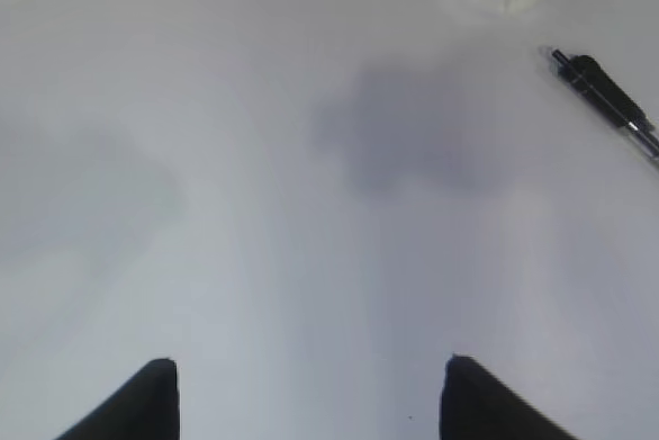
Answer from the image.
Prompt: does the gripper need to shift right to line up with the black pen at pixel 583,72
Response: yes

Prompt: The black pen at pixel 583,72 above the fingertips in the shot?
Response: yes

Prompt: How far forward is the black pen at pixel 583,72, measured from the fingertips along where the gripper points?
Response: approximately 192mm

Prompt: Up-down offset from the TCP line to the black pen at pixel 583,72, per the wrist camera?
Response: up 56mm

